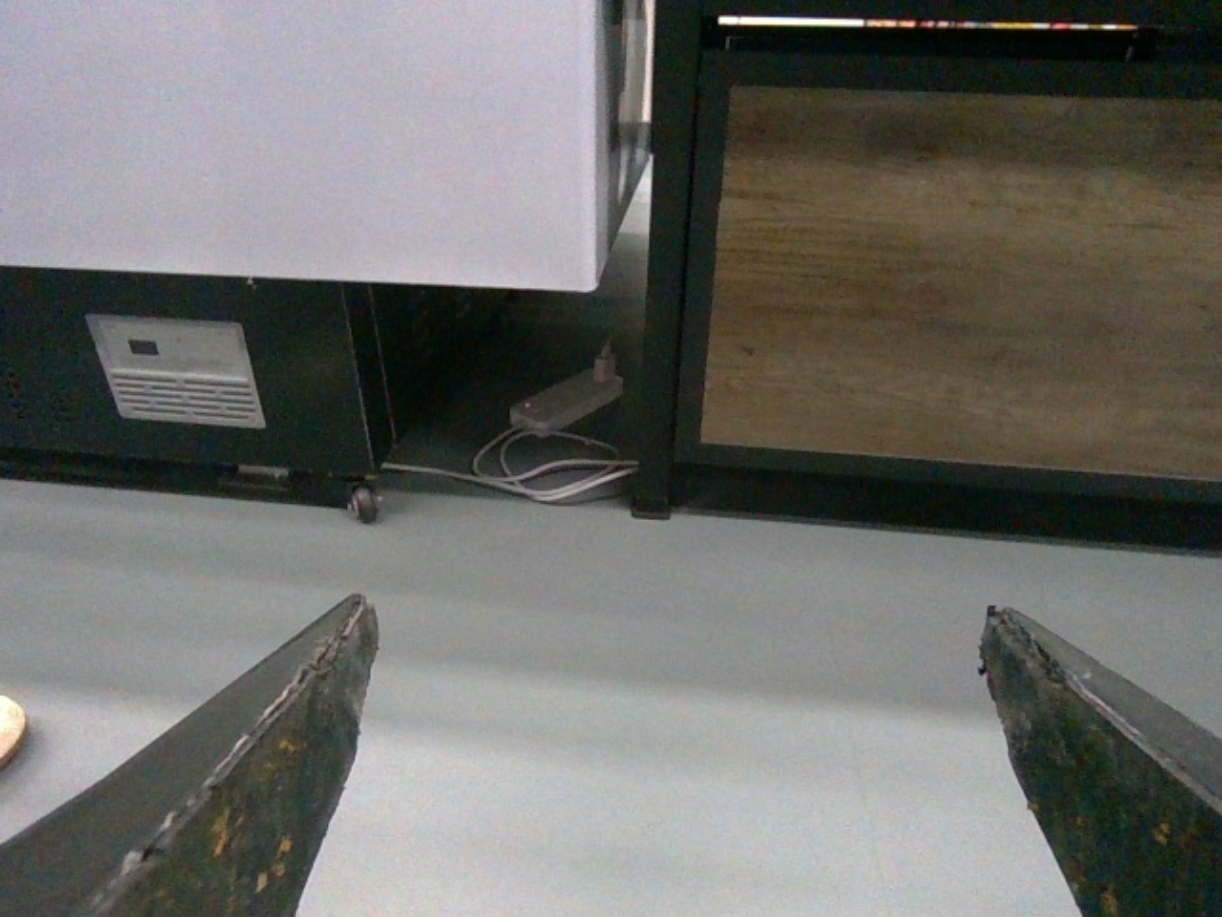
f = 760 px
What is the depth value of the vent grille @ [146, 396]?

1027 millimeters.

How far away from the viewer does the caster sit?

1010 millimeters.

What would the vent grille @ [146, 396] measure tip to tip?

205 millimeters.

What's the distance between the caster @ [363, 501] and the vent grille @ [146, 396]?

336 millimeters.

